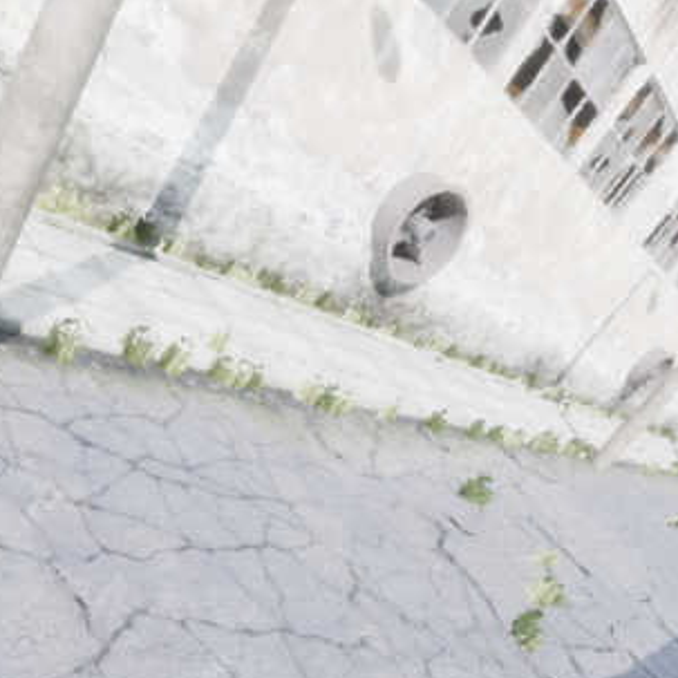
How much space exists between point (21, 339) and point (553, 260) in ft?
51.5

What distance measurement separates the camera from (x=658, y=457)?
28848mm

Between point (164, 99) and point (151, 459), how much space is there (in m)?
6.29

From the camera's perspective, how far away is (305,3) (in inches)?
456

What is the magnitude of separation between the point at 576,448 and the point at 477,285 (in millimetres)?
4924

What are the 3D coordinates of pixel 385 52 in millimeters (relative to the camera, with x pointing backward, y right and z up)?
(-12907, 823, 4553)

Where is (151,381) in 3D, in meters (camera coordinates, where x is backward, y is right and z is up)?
(-8.10, -2.06, -0.53)

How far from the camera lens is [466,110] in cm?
1476

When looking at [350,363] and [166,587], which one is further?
[350,363]

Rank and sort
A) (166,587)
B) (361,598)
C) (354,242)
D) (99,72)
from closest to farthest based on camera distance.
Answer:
(166,587) → (361,598) → (99,72) → (354,242)

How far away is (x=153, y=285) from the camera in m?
10.7

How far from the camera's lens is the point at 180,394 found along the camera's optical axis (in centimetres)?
822

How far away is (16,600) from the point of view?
14.5ft

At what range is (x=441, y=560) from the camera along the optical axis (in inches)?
332

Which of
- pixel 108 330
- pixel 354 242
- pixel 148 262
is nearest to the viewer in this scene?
pixel 108 330

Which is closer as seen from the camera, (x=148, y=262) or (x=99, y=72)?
(x=99, y=72)

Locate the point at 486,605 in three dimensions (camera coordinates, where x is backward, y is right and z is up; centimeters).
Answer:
(-809, 178, -320)

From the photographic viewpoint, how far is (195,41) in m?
11.0

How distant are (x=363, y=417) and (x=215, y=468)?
4.33 m

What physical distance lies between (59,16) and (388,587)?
18.1 feet

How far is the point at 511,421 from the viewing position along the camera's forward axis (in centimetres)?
1729

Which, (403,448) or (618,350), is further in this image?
(618,350)

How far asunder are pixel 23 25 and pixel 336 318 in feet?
23.8
